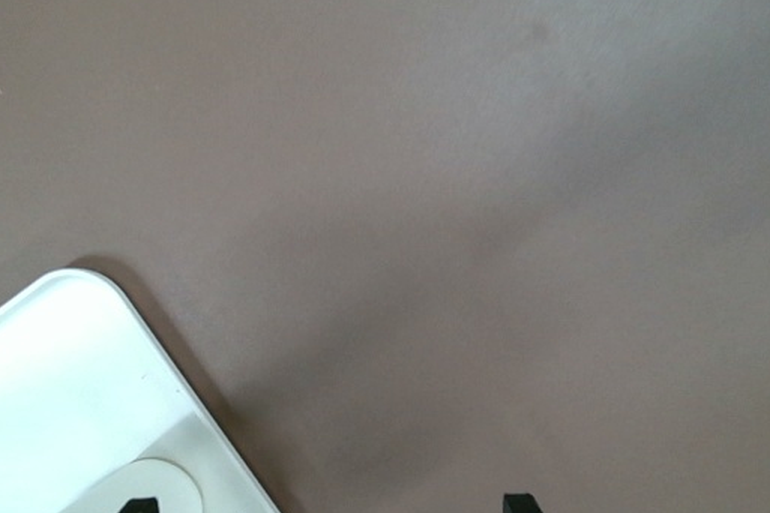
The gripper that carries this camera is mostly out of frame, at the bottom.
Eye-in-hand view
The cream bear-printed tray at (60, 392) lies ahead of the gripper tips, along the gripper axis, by 177 millimetres.
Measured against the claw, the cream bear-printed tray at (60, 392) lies left.
